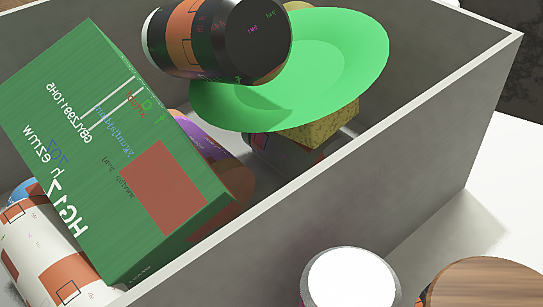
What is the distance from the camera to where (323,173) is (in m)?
0.266

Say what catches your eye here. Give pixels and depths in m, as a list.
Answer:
- box (111, 157): 0.317 m
- jar (219, 40): 0.301 m
- plate (308, 78): 0.386 m

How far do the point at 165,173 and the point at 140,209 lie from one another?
2.7cm

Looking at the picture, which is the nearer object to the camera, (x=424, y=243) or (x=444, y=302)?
(x=444, y=302)

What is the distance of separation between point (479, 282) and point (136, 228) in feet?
0.650

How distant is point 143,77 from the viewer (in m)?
0.520

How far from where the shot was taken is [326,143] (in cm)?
42.9

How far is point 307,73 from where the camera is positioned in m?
0.392

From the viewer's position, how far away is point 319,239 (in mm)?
309

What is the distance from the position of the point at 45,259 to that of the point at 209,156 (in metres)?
0.160

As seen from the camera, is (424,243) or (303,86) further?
(424,243)

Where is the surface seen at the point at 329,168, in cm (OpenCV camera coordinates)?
(3.2, 0.8, 26.8)

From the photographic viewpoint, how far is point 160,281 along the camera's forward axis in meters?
0.217

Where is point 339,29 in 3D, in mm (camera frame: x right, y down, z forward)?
(57, -104, 413)

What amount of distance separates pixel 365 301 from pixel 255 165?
0.272 metres

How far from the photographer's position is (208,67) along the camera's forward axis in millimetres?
322

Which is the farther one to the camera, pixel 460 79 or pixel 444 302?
pixel 460 79

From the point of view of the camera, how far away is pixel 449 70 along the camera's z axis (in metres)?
0.425
